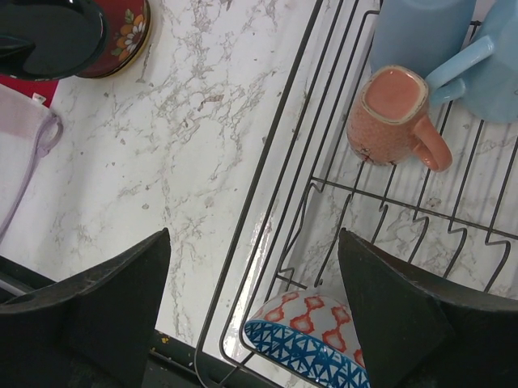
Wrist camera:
If the image were flipped left-to-right, on which side of the cup would the blue mug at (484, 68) be, right or left?
Left
If the photo were mistakenly rotated 180 degrees and then flipped left-to-right, which side of centre would the cup be on, right or left?
Right
Which half of the picture would contain the blue mug, left or right, after a flip that keeps the left and right edges where they are?
Right
